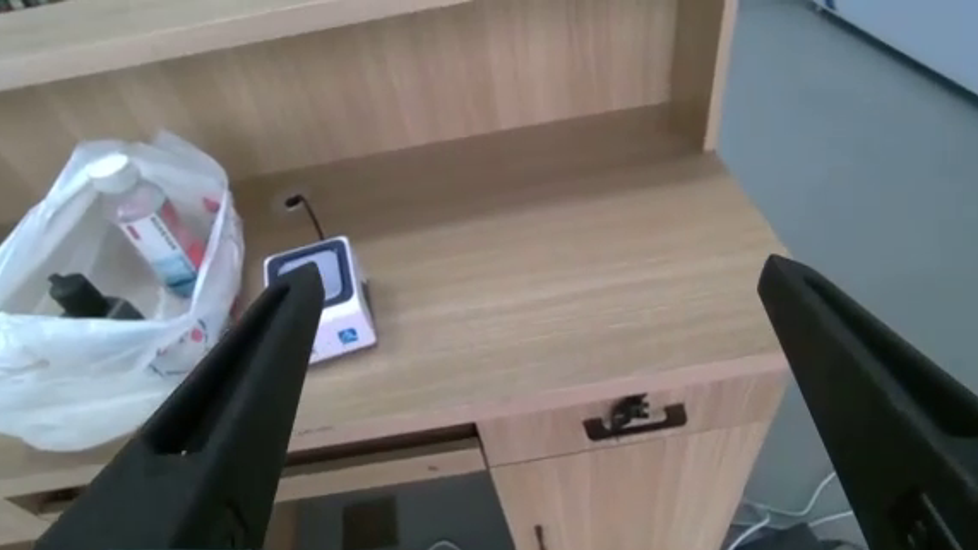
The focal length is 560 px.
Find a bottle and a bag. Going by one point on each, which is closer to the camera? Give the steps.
Bottle: pixel (172, 247), depth ≈ 58.6 cm
Bag: pixel (60, 382), depth ≈ 48.3 cm
Depths: 48.3 < 58.6
Closer to the camera: bag
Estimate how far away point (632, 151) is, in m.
0.75
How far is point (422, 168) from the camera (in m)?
0.76
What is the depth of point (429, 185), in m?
0.74
